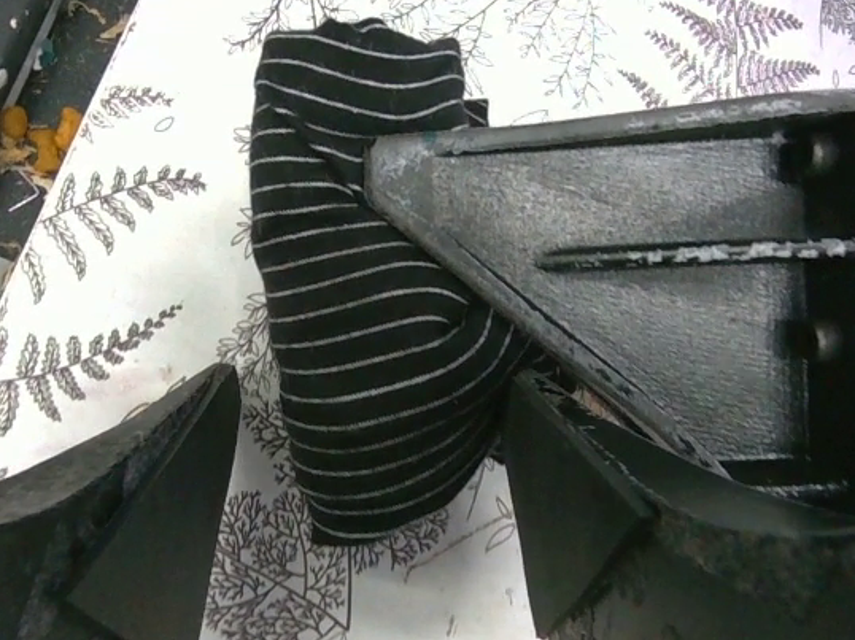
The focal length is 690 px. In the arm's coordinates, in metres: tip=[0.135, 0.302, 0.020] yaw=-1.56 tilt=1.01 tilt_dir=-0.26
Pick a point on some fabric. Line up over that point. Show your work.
Fabric: pixel (398, 354)
Going straight down, the gripper lands at: (365, 379)
Gap right in the picture ~ -0.004 m
Gap up in the picture ~ 0.006 m
Picture right, in the arm's axes = (cos(yaw), sin(yaw)) = (cos(-1.56), sin(-1.56)) = (0.011, -1.000)
Picture up, in the arm's axes = (-sin(yaw), cos(yaw)) = (1.000, 0.011)
Move = gap right * picture right + gap up * picture up = -0.004 * (0.011, -1.000) + 0.006 * (1.000, 0.011) = (0.006, 0.004) m
Target = tip + move = (0.135, 0.302) + (0.006, 0.004) = (0.141, 0.306) m
Length of the move = sqrt(0.006**2 + 0.004**2) = 0.007 m
Already lined up (within 0.02 m)? 0.007 < 0.02, so yes
